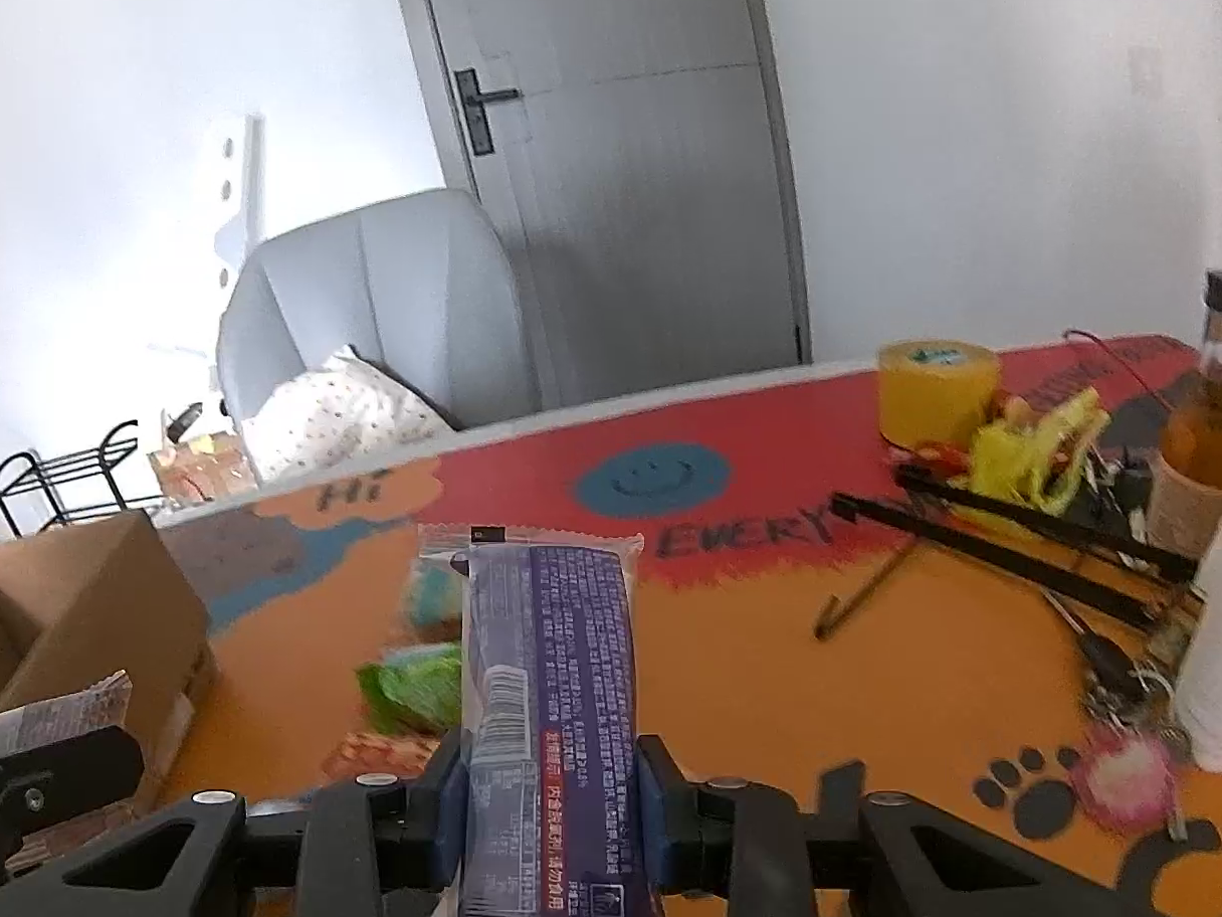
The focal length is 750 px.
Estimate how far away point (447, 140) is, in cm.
162.8
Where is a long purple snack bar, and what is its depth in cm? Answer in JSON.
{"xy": [563, 700], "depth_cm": 13.9}
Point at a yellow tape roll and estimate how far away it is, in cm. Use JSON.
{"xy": [940, 388], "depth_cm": 38.0}
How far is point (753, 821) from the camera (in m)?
0.085
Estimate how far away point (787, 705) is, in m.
0.279
